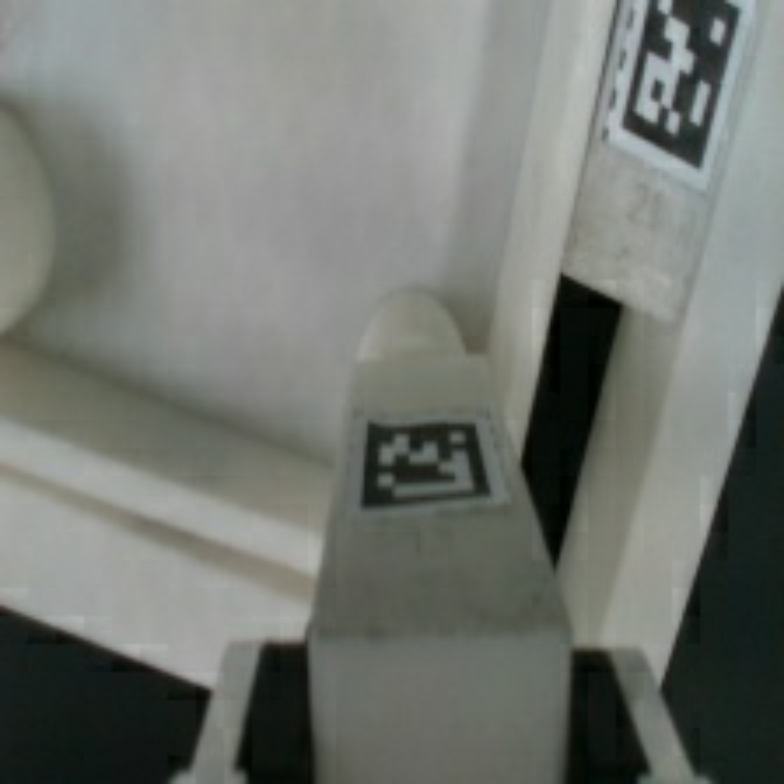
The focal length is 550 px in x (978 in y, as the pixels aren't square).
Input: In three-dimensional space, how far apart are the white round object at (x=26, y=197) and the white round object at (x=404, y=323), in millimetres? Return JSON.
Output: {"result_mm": 96}
